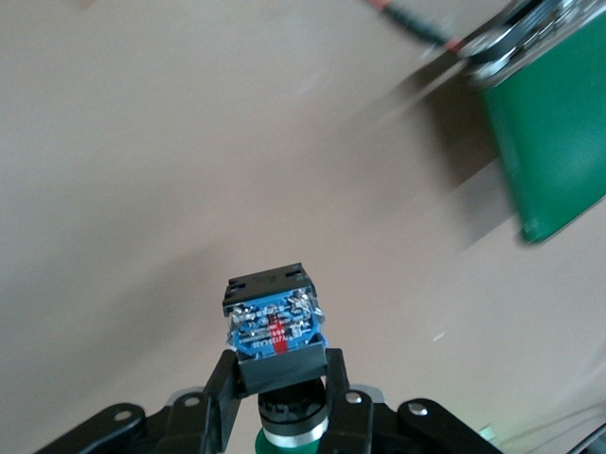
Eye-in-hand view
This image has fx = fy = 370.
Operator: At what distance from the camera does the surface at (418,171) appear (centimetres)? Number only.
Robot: 33.1
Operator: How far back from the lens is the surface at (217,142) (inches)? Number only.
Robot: 10.5
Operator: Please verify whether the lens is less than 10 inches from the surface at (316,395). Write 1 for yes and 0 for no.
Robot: 1
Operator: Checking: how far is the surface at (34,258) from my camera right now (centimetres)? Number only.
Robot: 25.2
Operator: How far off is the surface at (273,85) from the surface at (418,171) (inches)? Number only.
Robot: 5.9
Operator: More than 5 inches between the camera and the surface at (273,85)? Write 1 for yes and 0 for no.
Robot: 1
